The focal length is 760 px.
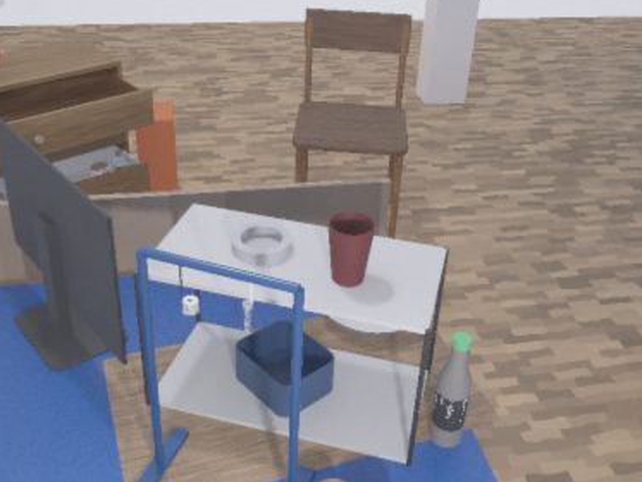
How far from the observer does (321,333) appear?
1654mm

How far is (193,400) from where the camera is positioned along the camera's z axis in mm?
1458

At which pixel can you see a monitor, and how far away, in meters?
[64, 259], 1.492 meters

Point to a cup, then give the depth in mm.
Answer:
(350, 248), 1232 mm

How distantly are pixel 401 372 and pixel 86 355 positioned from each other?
2.083ft

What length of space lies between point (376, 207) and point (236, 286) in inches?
27.59

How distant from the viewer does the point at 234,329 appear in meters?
1.637

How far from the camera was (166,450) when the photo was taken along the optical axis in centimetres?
135.1

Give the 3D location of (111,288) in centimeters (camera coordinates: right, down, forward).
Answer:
(-36.6, 8.2, 133.7)

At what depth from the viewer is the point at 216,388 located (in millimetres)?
1488

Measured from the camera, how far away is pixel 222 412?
56.52 inches

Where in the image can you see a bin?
(277, 364)

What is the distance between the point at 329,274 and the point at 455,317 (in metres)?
1.510

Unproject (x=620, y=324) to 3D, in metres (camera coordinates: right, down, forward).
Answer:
(1.075, 0.299, 2.742)

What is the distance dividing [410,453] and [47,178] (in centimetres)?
82.7

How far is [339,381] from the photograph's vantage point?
59.77 inches

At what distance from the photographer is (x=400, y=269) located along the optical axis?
133.6cm
